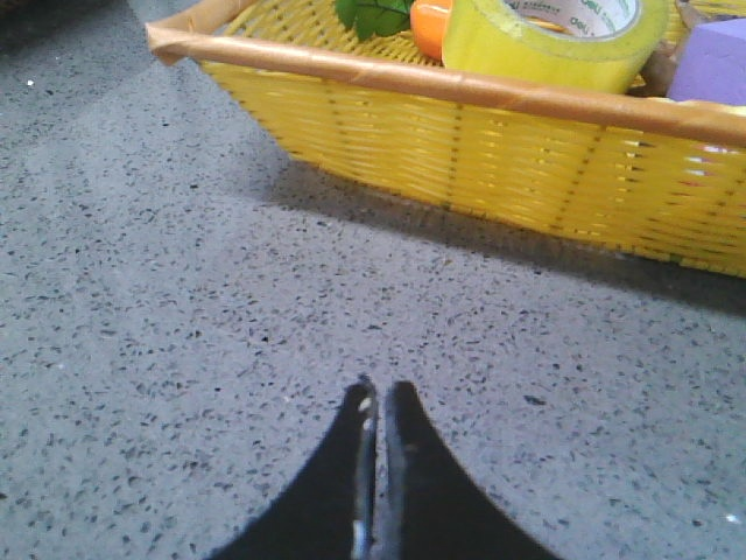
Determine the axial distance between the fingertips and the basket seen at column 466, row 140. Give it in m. 0.100 metres
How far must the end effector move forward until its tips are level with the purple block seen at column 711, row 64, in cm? 20.3 centimetres
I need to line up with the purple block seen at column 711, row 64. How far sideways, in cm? Right: 16.9 centimetres
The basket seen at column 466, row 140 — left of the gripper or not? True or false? False
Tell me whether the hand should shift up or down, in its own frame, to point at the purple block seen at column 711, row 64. Up
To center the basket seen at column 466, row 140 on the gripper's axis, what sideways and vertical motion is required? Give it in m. Right: 0.032 metres, up: 0.043 metres
